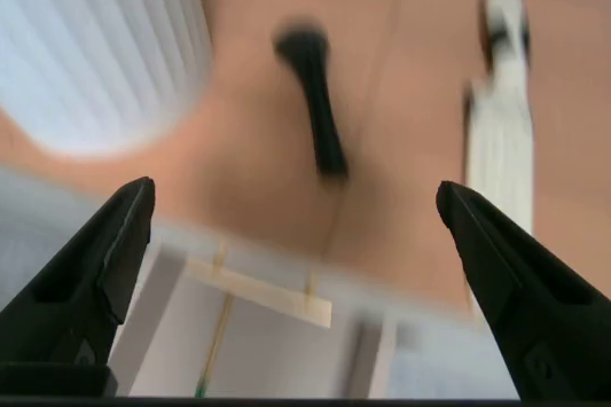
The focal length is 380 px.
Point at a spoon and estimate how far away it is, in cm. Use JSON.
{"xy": [313, 98], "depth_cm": 31.0}
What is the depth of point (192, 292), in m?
0.65
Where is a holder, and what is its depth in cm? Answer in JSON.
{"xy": [101, 63], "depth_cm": 21.5}
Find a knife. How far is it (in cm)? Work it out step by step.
Pixel: (502, 120)
Edges: (464, 113), (530, 113)
Apparent span = 530 - 464 = 66 px
Actual span ≈ 5.8 cm
Distance from the camera = focal length × actual span / apparent span = 380 × 5.8 / 66 = 33.4 cm
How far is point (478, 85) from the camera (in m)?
0.35
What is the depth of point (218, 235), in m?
0.28
